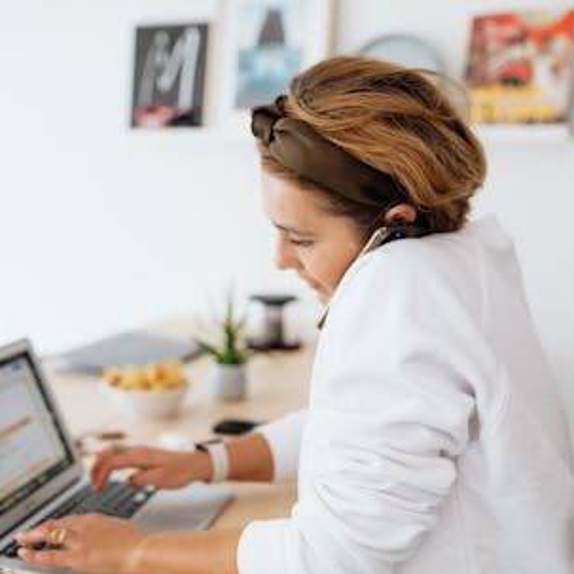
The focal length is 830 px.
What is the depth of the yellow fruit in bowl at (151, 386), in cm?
166.2
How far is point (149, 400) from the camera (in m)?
1.65
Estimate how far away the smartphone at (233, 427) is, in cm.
160.5
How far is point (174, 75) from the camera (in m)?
2.65
